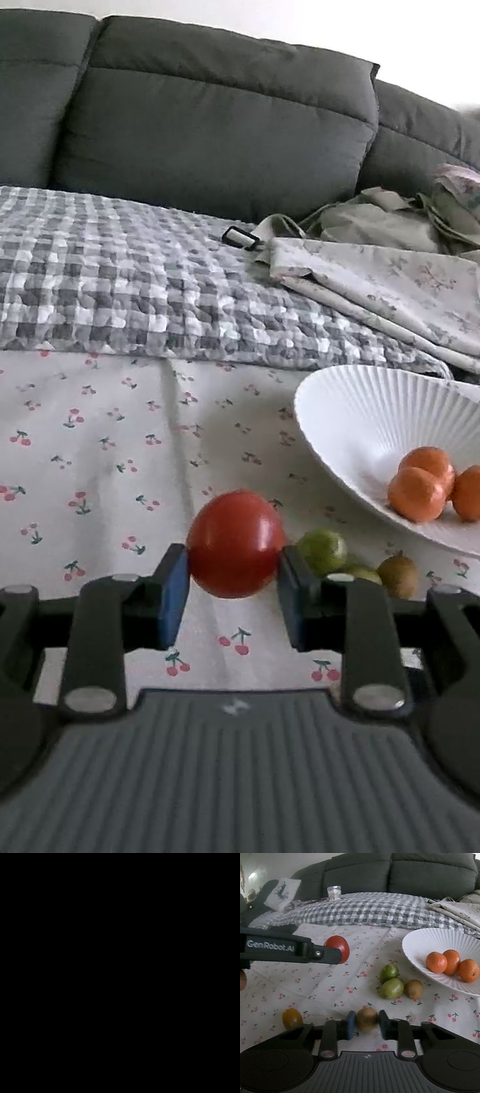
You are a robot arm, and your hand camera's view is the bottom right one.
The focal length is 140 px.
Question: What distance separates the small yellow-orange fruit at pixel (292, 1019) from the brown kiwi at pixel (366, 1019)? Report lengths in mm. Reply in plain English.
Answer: The direct distance between the small yellow-orange fruit at pixel (292, 1019) and the brown kiwi at pixel (366, 1019) works out to 96 millimeters.

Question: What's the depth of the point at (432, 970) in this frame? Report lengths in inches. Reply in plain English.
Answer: Seen from the camera, the point at (432, 970) lies at a depth of 7 inches.

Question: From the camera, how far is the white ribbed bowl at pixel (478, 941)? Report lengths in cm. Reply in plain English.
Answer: From the viewpoint of this photo, the white ribbed bowl at pixel (478, 941) is 22 centimeters away.

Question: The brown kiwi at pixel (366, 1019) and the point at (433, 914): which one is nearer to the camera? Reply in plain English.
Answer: Checking the brown kiwi at pixel (366, 1019) against the point at (433, 914), the one with less depth is the brown kiwi at pixel (366, 1019).

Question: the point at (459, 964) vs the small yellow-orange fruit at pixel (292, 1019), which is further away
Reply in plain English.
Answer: Between the point at (459, 964) and the small yellow-orange fruit at pixel (292, 1019), the one lying at greater depth is the point at (459, 964).

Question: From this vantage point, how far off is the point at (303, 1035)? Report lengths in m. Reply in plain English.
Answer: The distance between the lens and the point at (303, 1035) is 0.07 meters.

